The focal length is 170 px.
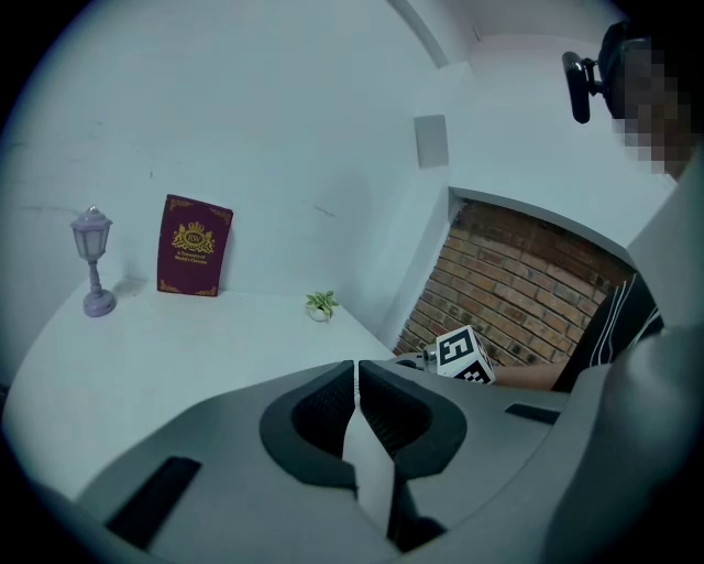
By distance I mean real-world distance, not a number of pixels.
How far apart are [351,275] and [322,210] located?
29.7 cm

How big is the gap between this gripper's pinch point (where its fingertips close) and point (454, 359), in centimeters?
16.2

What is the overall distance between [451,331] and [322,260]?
647 millimetres

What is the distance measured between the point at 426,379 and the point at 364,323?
74.3cm

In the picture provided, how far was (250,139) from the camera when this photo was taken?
28.8 centimetres

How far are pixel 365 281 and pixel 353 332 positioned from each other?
1.026 ft

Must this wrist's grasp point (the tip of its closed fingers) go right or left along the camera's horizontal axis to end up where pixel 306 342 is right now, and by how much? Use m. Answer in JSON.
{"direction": "left", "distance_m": 0.121}

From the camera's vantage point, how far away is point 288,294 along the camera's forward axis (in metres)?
0.546

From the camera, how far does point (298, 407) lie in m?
0.051

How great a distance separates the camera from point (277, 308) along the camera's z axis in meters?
0.449

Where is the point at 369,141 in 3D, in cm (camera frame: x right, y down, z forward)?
(5.4, -48.2, 48.0)

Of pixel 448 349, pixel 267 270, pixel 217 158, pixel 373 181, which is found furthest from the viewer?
pixel 373 181

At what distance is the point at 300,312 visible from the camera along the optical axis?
48.5cm

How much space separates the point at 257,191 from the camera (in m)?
0.362

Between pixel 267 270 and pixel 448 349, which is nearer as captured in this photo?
pixel 448 349

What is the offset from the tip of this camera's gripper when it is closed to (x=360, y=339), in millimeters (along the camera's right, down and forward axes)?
(12, 126, 367)

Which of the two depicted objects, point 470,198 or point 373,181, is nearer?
point 373,181

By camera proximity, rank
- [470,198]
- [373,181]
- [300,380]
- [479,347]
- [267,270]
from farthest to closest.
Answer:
[470,198] > [373,181] > [267,270] > [479,347] > [300,380]

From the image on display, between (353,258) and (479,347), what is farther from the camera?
(353,258)

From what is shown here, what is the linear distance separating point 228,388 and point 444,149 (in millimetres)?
974

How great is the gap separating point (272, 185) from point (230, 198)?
0.112 meters

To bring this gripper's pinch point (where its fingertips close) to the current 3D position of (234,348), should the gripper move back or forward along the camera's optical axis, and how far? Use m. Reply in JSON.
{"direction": "forward", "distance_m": 0.153}

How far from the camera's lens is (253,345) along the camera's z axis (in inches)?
11.60

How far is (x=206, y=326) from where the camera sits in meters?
0.269

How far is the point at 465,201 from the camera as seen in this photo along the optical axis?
0.694 m

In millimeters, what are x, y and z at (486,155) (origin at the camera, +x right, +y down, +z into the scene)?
(558, -519, 485)

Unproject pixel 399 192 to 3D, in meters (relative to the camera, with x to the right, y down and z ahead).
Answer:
(0.204, -0.385, 0.668)
